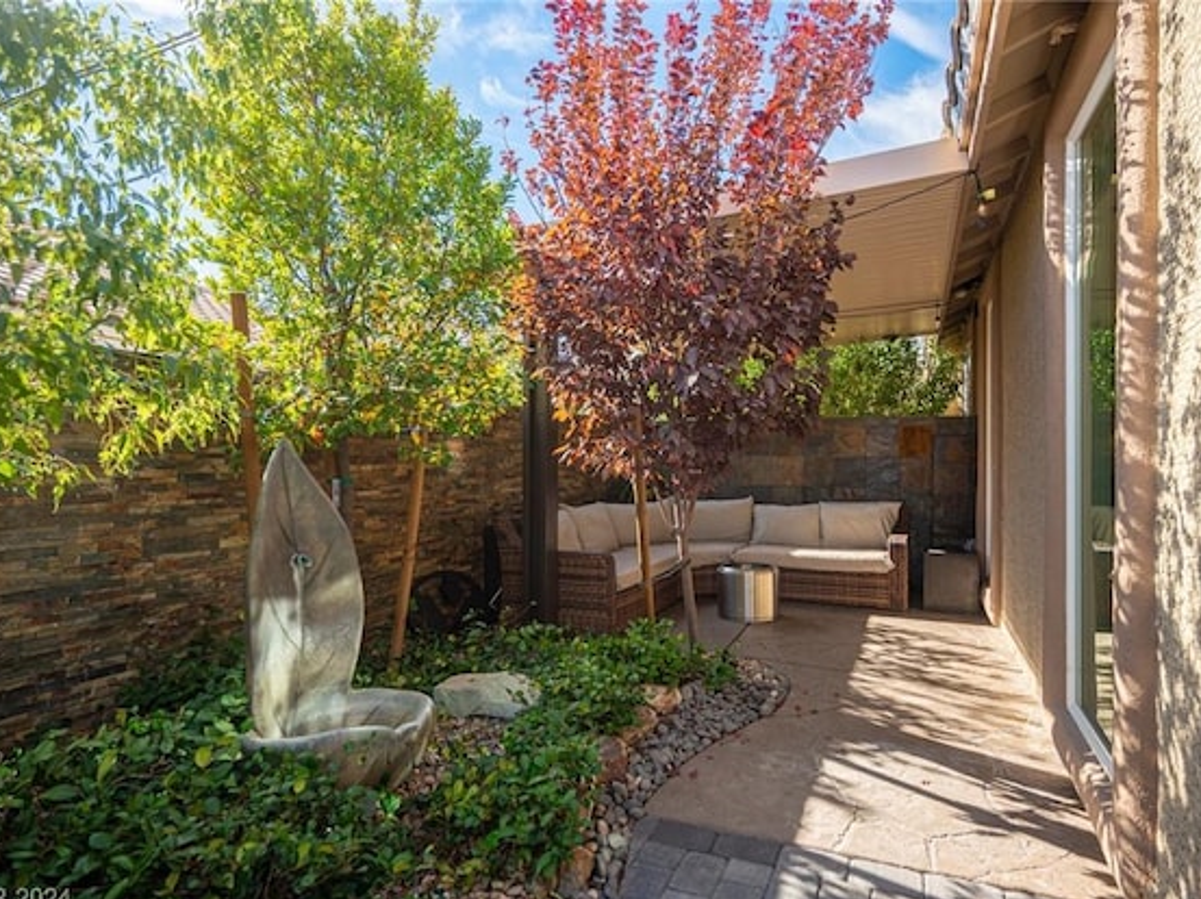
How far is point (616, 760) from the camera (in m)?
3.175
